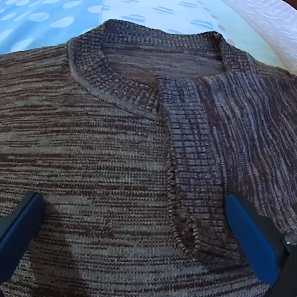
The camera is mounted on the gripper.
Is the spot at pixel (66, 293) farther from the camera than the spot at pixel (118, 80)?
No.
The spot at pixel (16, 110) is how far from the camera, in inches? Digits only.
5.3
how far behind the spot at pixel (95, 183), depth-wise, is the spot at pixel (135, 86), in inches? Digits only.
1.8
